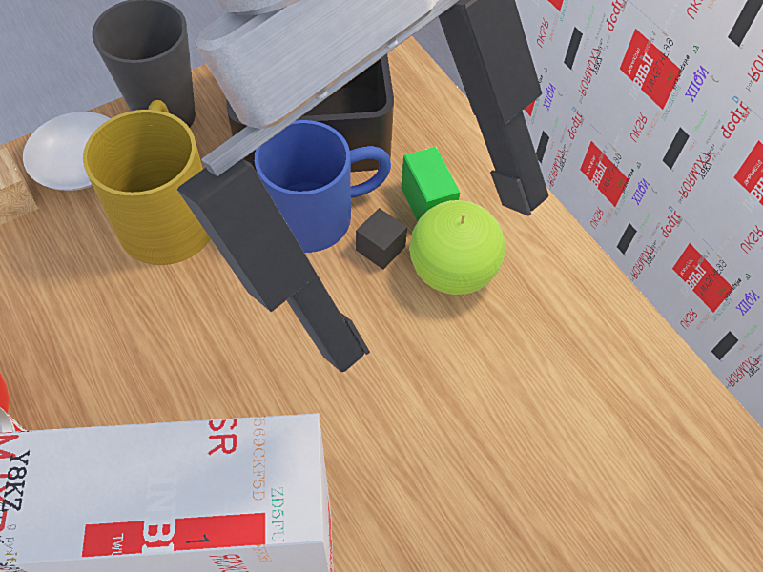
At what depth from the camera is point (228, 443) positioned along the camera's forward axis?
36.3 centimetres

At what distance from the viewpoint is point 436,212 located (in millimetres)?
596

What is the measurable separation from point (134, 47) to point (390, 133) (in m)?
0.239

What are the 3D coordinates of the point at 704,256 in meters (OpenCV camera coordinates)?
(0.352, -0.032, 0.841)

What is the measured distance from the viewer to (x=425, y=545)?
0.532 m

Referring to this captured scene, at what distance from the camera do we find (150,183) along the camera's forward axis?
2.190 feet

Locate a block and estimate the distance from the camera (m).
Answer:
(426, 181), 0.632 m

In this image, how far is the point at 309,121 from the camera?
61.6 cm

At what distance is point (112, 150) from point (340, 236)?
0.641ft

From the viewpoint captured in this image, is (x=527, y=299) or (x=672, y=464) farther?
(x=527, y=299)

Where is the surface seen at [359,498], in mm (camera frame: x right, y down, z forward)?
(-16, 150, 547)

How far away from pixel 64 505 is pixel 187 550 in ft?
0.198

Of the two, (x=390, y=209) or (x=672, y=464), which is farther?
(x=390, y=209)

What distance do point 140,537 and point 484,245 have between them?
33.4 centimetres

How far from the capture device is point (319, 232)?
626 mm

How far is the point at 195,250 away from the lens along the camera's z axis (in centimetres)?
64.2

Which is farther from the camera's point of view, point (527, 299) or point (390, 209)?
point (390, 209)

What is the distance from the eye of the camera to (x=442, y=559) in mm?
528

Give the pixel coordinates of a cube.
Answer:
(381, 238)
